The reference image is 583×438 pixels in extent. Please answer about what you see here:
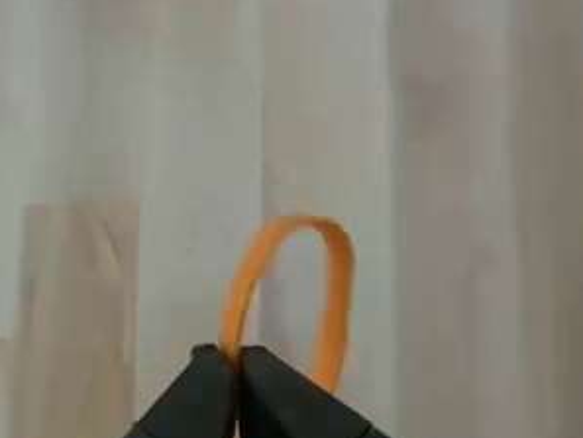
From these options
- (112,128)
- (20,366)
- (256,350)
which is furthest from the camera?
(112,128)

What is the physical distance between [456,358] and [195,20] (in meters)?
0.155

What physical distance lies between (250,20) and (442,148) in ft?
0.280

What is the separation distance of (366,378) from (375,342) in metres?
0.013

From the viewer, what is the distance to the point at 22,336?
211mm

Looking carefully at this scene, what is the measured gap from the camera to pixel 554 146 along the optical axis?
25.2 cm

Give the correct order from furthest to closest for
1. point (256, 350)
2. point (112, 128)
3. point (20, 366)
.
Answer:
1. point (112, 128)
2. point (20, 366)
3. point (256, 350)

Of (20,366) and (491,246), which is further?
(491,246)

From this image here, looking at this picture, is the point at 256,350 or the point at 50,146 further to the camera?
the point at 50,146

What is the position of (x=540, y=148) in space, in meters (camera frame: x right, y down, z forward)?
(0.088, -0.025, 0.251)

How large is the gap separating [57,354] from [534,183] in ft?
0.595

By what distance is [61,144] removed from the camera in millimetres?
226

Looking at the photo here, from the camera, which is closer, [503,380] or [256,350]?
[256,350]

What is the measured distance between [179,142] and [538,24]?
141 millimetres

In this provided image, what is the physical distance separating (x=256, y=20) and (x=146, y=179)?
74 mm

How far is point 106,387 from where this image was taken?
0.212 metres

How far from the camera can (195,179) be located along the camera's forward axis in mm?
231

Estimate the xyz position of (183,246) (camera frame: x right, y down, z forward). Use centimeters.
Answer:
(-3.9, 1.0, 22.5)

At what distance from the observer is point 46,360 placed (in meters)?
0.211

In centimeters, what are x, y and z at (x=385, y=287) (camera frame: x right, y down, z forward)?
(3.2, 2.5, 23.3)

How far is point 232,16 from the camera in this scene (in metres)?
0.245

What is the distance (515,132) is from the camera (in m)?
0.251

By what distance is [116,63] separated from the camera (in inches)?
9.24
